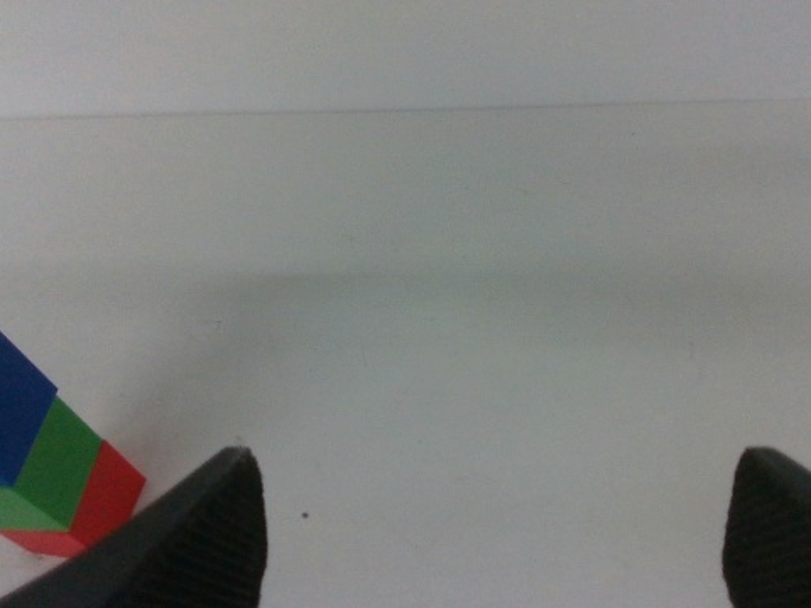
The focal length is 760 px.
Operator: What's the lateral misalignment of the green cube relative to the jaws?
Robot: Roughly 0.190 meters left.
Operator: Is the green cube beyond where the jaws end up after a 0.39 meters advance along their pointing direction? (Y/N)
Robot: N.
